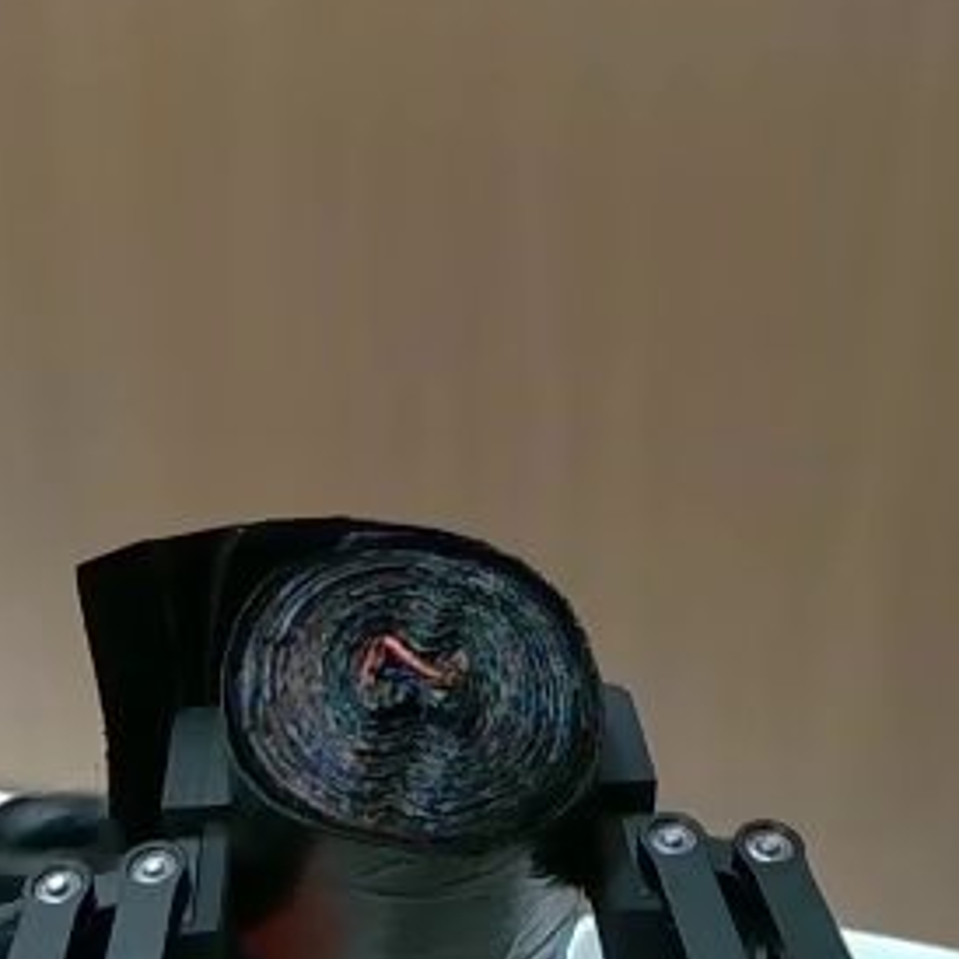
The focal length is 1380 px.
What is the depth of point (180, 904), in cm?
13.7
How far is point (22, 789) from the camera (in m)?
0.599
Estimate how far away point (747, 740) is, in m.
0.478
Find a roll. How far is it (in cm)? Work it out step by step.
Position in the image: (411, 701)
Edge pixels: (241, 792), (594, 770)
Span in pixels = √((594 − 241)² + (792 − 770)²) = 354 px
Real span ≈ 3.5 cm
Distance from the camera = focal length × real span / span in pixels = 1380 × 3.5 / 354 = 13.6 cm
